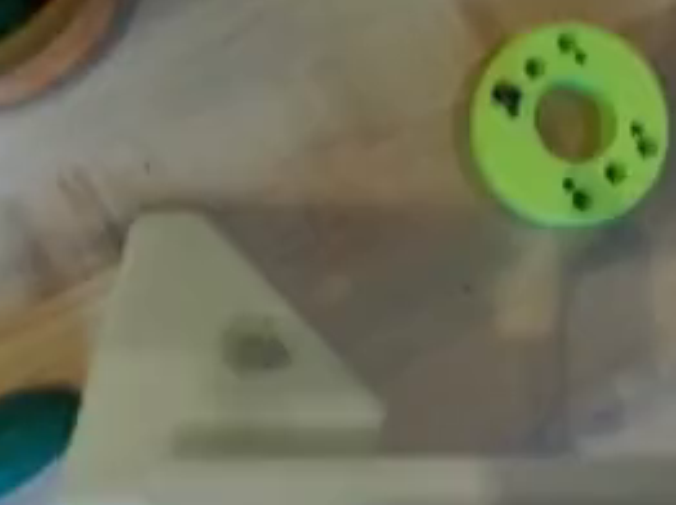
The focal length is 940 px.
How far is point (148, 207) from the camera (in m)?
0.401
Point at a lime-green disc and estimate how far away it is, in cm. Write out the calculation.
Position in the image: (561, 191)
Edges: (568, 24), (568, 225)
Apparent span = 225 − 24 = 201 px
True span ≈ 8.9 cm
Distance = focal length × true span ÷ apparent span = 940 × 8.9 ÷ 201 = 41.6 cm
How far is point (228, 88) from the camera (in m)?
0.416
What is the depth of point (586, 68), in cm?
41.6
